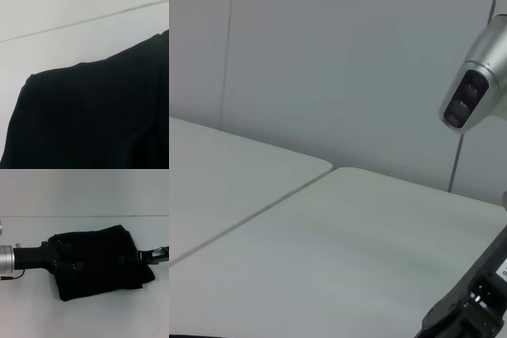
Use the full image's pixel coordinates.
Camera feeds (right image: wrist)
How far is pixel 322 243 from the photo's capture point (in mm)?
632

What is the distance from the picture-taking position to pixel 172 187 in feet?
2.32

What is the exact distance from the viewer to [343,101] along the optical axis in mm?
902

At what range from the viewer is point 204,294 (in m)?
0.50

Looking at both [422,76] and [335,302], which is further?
[422,76]

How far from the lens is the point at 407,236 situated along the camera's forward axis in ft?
2.26

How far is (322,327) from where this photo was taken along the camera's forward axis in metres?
0.48

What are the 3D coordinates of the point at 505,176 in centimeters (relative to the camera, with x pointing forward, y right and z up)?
(85.3, 22.9, -1.1)

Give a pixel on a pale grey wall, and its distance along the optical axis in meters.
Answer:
[335,36], 0.882 meters

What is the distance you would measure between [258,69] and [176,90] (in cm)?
15.3

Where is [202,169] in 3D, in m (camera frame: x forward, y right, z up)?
(0.782, -0.174, -0.001)

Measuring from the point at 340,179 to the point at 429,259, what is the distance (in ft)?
0.75

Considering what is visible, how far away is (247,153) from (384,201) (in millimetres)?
221

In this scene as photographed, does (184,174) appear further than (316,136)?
No

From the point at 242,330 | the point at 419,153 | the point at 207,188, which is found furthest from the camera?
the point at 419,153

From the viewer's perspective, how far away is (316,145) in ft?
3.06

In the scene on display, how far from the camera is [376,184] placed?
2.767 ft

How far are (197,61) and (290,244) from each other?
457mm
